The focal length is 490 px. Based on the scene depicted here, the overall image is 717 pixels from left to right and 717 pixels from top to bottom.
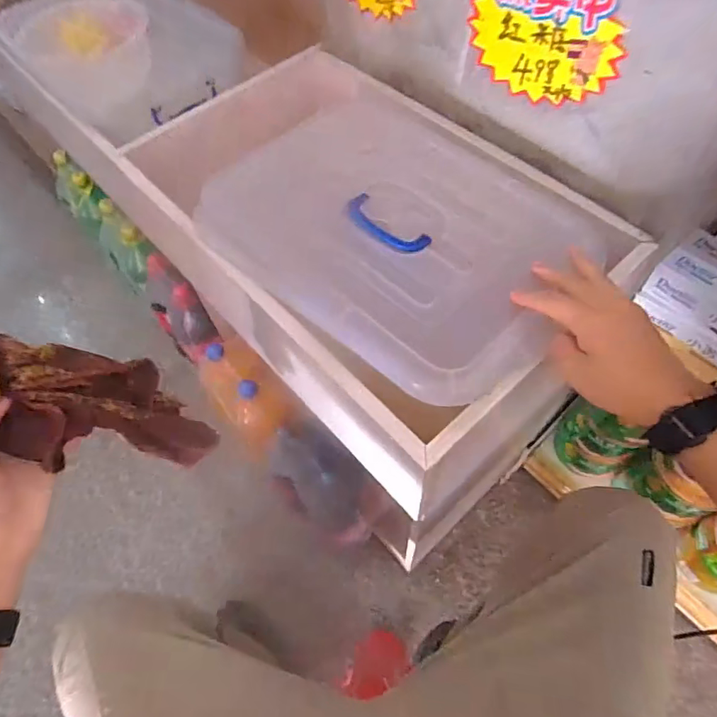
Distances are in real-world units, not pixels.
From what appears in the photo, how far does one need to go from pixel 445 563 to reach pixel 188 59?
39.91 inches

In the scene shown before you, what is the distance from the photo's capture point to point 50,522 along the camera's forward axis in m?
1.08

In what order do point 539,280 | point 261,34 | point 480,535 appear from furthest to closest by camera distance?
point 261,34
point 480,535
point 539,280

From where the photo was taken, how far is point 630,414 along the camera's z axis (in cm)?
35.6

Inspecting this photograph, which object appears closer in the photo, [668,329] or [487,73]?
[487,73]

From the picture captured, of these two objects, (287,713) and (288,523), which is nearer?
(287,713)

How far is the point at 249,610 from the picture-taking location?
105.3 centimetres

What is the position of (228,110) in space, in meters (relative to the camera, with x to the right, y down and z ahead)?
(-0.182, -0.348, 0.684)

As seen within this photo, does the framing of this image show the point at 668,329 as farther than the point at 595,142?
Yes

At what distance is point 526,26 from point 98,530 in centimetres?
120.4

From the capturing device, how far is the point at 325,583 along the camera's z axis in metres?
1.07

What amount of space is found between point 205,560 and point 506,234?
3.236 feet

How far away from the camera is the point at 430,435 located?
0.41 meters

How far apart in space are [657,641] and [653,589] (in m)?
0.05

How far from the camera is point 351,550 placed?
107.6cm

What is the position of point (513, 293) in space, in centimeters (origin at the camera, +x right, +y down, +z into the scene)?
(13.4, -5.6, 42.0)

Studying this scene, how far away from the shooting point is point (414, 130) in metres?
0.58

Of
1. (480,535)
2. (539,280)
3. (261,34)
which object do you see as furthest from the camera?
(261,34)

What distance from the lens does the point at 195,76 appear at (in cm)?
67.2

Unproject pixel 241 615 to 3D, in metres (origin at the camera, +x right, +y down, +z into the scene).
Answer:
(-0.246, 0.544, 1.041)

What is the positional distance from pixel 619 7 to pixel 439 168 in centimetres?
19.6

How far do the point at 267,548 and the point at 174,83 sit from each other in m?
0.92

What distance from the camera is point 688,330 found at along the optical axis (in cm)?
60.1
